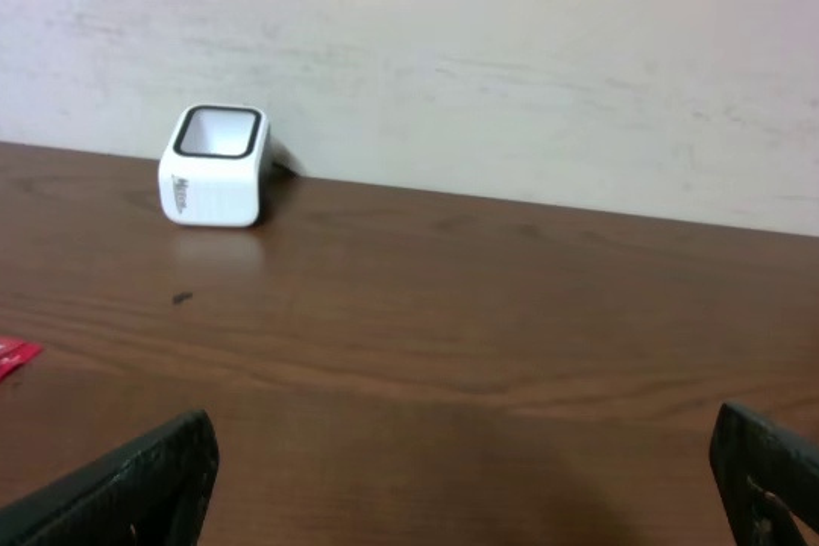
Q: How far is the small white box near (214, 164) displaced sideways from the gripper fingers? Roughly is fine.
A: 224 millimeters to the left
Q: How far forward must the end effector still travel before its fingertips come level with the small white box near (214, 164)? Roughly is fine.
A: Roughly 376 millimeters
